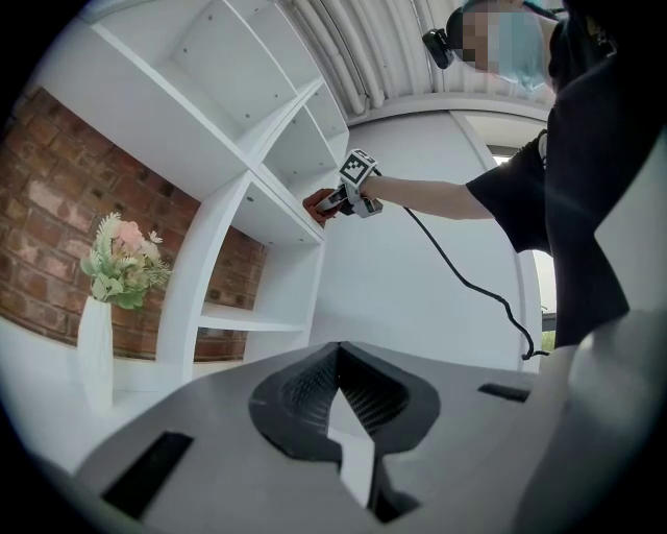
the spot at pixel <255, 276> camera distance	600 millimetres
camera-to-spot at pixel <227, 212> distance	206 millimetres
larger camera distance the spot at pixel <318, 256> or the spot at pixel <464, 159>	the spot at pixel <464, 159>
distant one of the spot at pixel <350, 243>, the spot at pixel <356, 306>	the spot at pixel <350, 243>
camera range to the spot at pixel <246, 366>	68 millimetres
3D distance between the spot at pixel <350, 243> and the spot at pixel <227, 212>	672 millimetres
